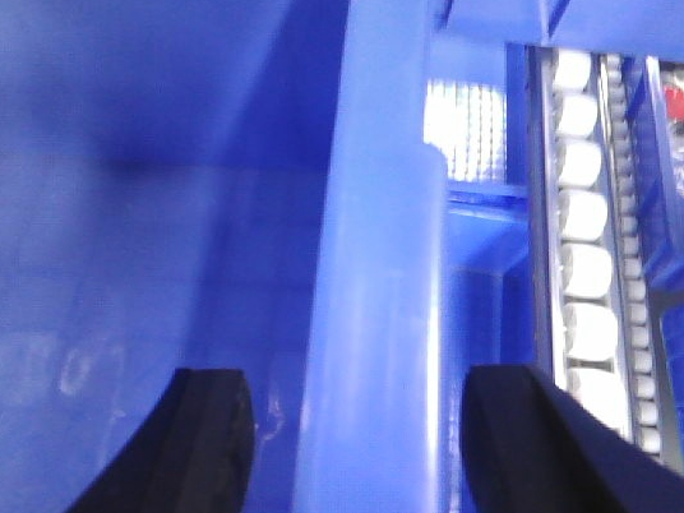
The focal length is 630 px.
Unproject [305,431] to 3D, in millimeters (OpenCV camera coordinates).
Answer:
(-7, 33, 119)

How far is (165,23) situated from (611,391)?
271mm

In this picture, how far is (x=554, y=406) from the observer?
0.097 m

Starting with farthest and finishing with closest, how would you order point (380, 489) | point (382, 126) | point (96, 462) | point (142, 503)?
point (96, 462) → point (382, 126) → point (380, 489) → point (142, 503)

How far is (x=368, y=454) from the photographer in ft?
0.382

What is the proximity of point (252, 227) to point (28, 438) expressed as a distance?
129 mm

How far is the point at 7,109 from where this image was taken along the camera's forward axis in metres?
0.285

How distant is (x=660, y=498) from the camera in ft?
0.237

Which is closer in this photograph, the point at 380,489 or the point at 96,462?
the point at 380,489

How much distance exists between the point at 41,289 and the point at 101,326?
0.116 ft

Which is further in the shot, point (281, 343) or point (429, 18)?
point (281, 343)

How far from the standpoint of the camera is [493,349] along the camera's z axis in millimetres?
872

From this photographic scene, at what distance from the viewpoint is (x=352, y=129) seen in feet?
0.491

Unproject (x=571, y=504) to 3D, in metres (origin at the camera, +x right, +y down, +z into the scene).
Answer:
(0.029, 0.032, 0.083)

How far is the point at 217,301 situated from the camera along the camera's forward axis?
0.288 metres

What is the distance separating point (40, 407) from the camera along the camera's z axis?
0.883 feet

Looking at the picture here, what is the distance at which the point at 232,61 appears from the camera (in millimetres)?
246

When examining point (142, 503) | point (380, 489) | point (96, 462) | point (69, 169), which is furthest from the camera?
point (69, 169)

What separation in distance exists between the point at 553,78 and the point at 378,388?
1.157 feet

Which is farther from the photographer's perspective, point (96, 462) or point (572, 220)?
point (572, 220)

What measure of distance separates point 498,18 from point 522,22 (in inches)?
0.64

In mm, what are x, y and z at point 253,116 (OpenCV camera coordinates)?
(-39, -62, 279)
